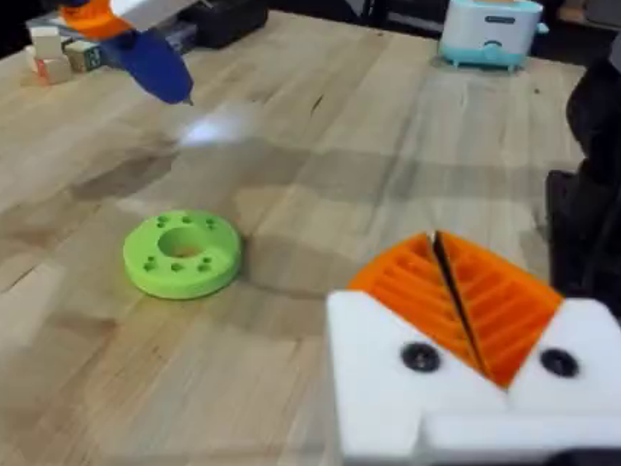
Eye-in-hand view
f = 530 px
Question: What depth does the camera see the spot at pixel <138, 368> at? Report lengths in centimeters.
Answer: Seen from the camera, the spot at pixel <138, 368> lies at a depth of 33.5 centimeters.

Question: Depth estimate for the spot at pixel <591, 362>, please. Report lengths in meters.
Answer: The spot at pixel <591, 362> is at a depth of 0.114 meters.

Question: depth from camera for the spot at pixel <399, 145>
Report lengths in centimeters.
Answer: Relative to the camera, the spot at pixel <399, 145> sits at a depth of 59.2 centimeters.

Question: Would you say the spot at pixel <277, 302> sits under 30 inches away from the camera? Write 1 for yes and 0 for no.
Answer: 1

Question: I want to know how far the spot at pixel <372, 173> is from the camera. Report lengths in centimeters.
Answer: Along the camera's viewing axis, the spot at pixel <372, 173> is 54.3 centimeters out.

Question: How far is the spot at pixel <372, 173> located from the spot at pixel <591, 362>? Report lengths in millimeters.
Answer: Measured in 3D, the distance from the spot at pixel <372, 173> to the spot at pixel <591, 362> is 438 millimeters.

